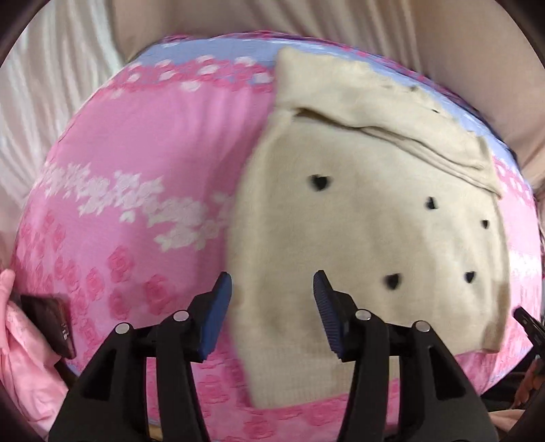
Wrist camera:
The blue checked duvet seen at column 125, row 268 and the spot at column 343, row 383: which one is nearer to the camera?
Not visible
Where in the image can you see the cream sweater?
column 368, row 238
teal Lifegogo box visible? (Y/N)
N
